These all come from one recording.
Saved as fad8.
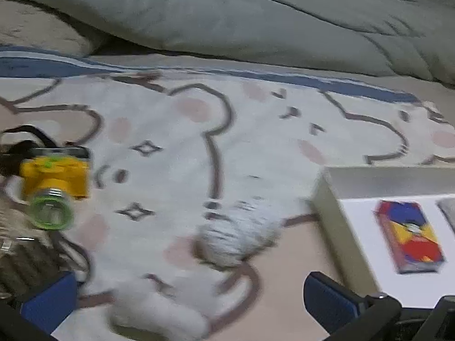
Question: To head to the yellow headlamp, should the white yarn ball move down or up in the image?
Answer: up

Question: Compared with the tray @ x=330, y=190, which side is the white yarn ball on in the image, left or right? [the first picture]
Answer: left

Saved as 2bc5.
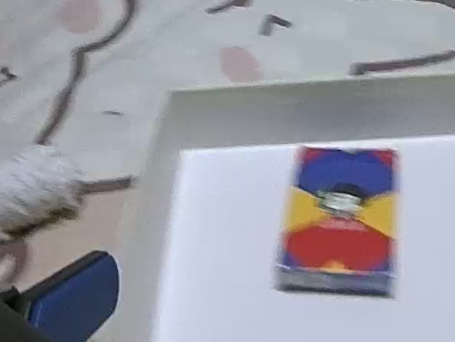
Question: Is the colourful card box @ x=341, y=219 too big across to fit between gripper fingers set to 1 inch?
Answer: yep

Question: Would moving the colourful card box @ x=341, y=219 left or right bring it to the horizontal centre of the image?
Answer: left

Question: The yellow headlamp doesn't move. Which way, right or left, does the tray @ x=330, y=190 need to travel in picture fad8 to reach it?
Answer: left

